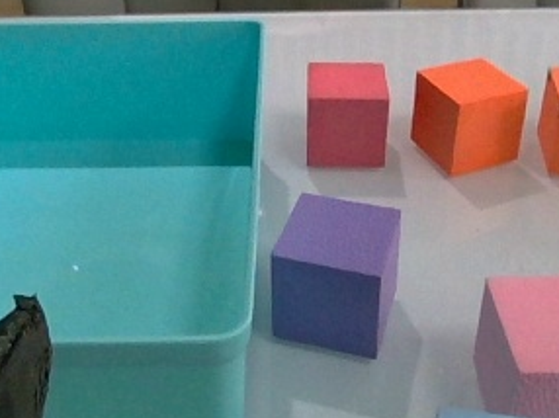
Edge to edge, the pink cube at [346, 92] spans 58mm.
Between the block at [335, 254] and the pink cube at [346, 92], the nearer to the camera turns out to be the block.
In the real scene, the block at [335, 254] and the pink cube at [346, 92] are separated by 186mm, point to point.
